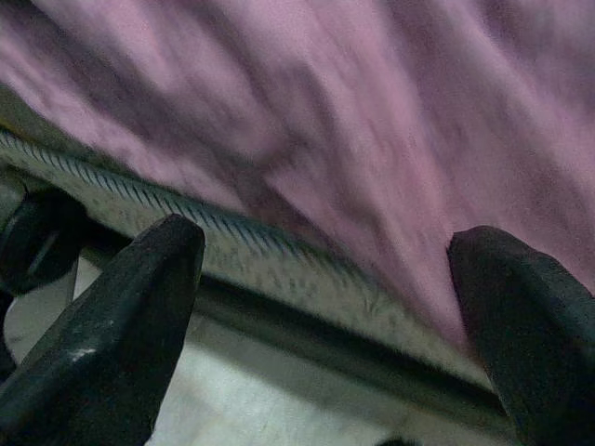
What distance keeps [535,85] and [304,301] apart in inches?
9.08

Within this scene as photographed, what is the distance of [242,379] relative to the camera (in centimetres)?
52.8

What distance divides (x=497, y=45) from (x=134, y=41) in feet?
0.32

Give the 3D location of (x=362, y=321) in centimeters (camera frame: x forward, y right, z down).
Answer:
(27.1, 4.8, 7.3)

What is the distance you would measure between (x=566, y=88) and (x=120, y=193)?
201 mm

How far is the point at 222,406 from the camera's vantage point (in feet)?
1.69

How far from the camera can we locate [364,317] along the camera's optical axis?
250 millimetres

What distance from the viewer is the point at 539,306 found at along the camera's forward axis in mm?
65

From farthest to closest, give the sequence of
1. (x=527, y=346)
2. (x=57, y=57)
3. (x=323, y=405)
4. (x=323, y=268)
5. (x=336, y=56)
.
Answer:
(x=323, y=405) → (x=323, y=268) → (x=57, y=57) → (x=336, y=56) → (x=527, y=346)

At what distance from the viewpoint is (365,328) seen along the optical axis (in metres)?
0.29

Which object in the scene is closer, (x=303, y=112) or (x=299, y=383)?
(x=303, y=112)

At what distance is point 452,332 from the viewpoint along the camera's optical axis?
9.4 centimetres

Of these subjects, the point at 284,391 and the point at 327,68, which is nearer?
the point at 327,68

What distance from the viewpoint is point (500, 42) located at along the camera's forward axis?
86 millimetres

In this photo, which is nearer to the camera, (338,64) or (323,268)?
(338,64)

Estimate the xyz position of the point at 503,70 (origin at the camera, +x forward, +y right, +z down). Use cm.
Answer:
(8.7, 4.8, -3.4)

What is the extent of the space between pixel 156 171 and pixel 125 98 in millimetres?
34

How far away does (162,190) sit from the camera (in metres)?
0.19

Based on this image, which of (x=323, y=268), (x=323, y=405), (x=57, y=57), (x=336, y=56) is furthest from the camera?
(x=323, y=405)

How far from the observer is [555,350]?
6.2 centimetres

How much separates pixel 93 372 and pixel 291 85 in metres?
0.07

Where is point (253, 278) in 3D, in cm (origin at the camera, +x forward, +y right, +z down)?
(28.4, -3.1, 4.4)
